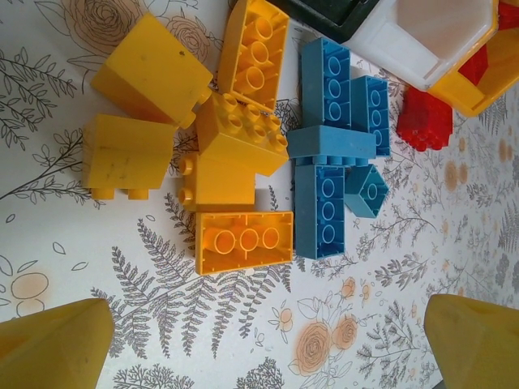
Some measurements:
<question>In the camera image, does the orange-yellow brick at (152, 76) fail to be on the gripper's right?</question>
<answer>Yes</answer>
<question>If the gripper is at the image centre, which way, left or right, must it move in the image to get away from the orange-yellow brick at (152, 76)?</question>
<answer>Right</answer>
<question>One statement says the white bin at (417, 24) is right of the image centre; another says it is left. Which should be rejected, the first or the second?</question>
<answer>The second</answer>
